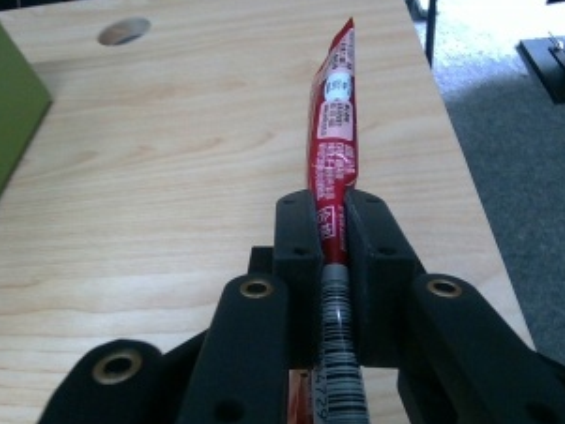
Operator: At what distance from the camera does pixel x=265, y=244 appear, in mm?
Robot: 205
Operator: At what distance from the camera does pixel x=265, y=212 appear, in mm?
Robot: 217
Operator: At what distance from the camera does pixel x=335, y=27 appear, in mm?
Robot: 322
